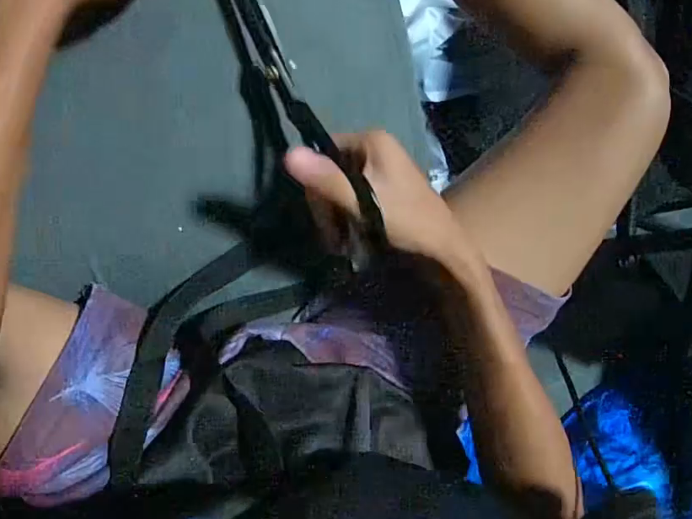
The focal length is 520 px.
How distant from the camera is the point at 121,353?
12.94 inches

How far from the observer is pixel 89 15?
30.0 centimetres

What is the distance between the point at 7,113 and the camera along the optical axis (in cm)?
20.4

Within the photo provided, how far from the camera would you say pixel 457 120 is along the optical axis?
2.490 feet

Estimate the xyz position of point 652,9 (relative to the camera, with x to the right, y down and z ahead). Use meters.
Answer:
(0.398, -0.302, 0.504)

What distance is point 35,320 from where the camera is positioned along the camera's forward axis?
0.309 m

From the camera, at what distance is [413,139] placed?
16.53 inches

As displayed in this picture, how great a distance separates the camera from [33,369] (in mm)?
279

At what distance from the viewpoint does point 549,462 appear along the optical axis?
32.4cm

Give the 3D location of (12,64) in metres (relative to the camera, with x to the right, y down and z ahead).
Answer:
(-0.158, -0.101, 0.204)

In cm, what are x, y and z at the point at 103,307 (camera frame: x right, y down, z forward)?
(-16.9, 3.4, 33.4)

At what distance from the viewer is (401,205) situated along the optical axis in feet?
1.044
